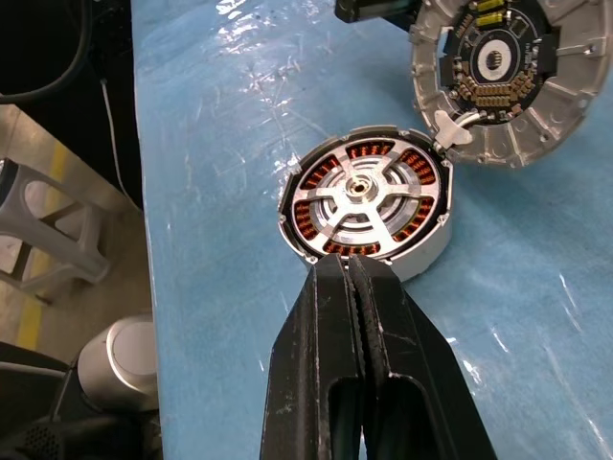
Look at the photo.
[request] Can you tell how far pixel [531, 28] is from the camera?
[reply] 14.0 centimeters.
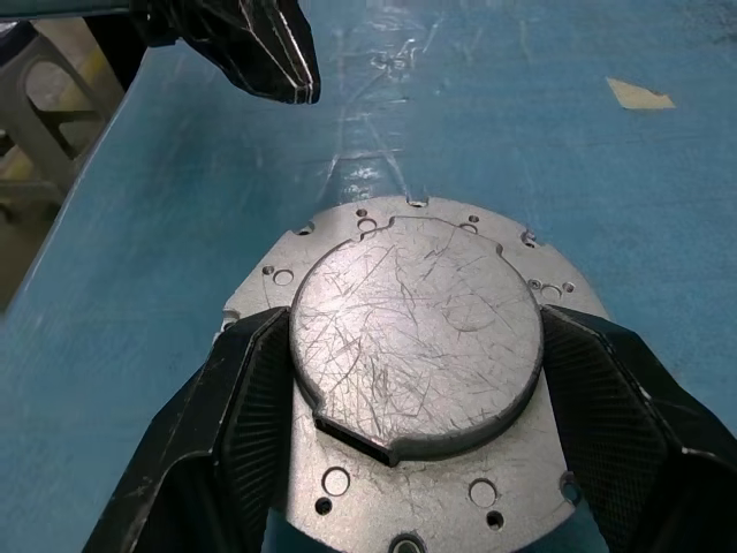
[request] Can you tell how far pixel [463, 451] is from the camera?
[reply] 8.2 centimeters.
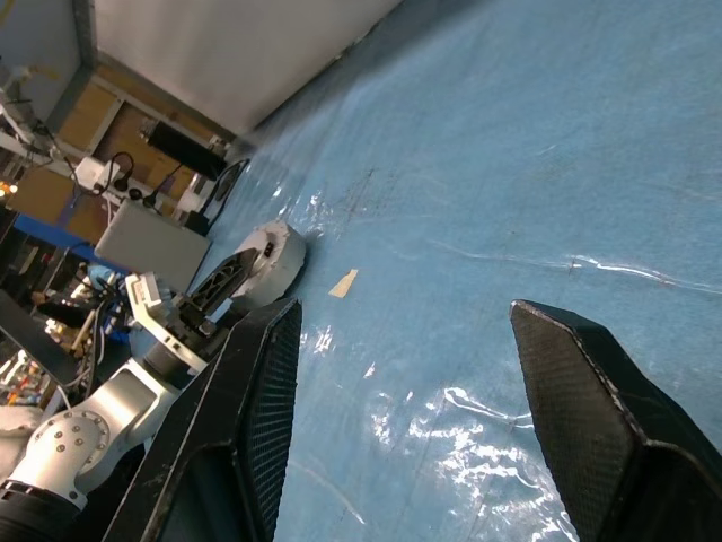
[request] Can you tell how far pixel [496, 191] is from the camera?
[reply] 25.9 centimeters.
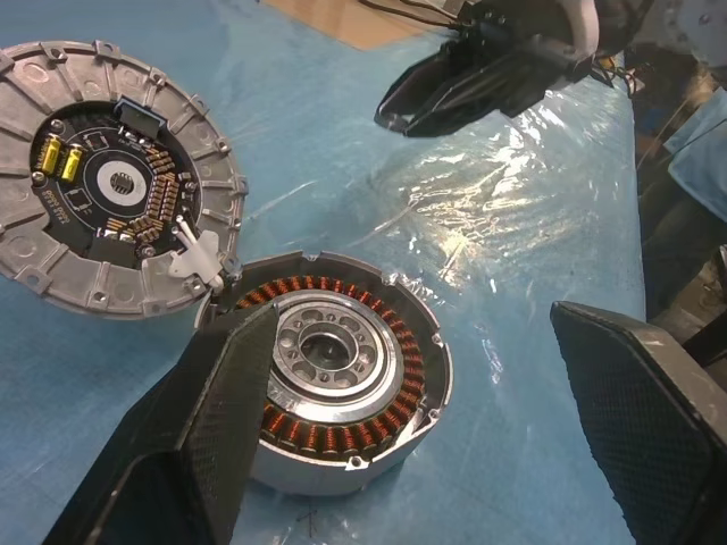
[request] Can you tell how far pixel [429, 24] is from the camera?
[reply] 75.2 centimeters.
